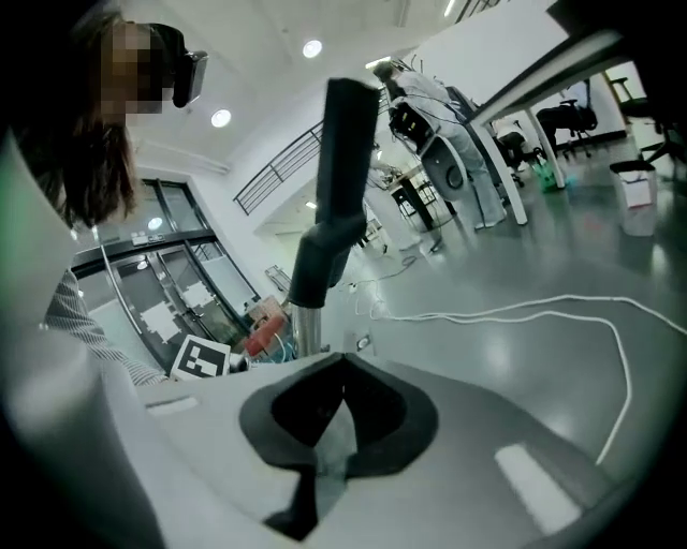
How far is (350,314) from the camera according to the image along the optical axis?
1.315 meters

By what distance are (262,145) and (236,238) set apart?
3.080 metres

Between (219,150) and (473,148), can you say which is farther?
(219,150)

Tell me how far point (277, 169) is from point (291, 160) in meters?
0.501

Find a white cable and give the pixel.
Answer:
(516, 318)

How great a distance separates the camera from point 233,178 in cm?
426.5

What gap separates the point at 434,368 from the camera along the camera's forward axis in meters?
0.491

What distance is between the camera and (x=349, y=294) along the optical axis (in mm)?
1793

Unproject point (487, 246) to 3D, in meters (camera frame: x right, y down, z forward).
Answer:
(0.943, -0.189, 0.850)

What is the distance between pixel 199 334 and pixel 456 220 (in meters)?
4.069

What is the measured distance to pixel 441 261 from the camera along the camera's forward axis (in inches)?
43.48

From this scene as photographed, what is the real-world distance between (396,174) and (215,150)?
17.890 feet

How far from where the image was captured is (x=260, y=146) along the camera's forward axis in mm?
3925

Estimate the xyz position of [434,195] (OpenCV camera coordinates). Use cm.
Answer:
(261.7, -230.6, 408.5)

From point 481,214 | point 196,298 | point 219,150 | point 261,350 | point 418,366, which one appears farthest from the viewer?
point 219,150

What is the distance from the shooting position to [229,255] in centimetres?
362.3

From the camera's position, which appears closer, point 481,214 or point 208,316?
point 481,214

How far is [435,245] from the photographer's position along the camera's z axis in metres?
1.379
